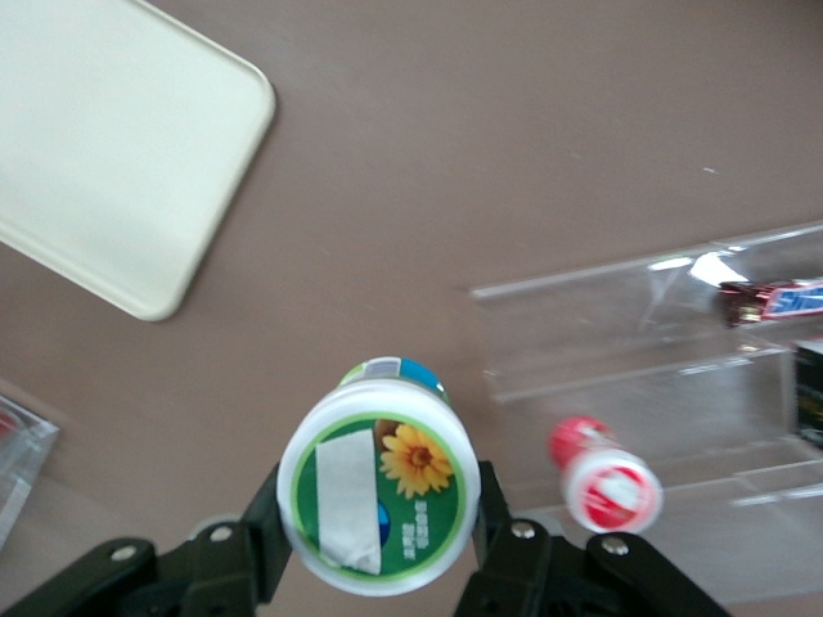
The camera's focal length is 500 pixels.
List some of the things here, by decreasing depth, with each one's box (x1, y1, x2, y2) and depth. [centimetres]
clear plastic tray: [0, 396, 58, 548], 50.7 cm
clear plastic tray: [473, 224, 823, 603], 47.3 cm
white tray: [0, 0, 275, 320], 46.8 cm
red white bottle: [547, 416, 664, 533], 31.6 cm

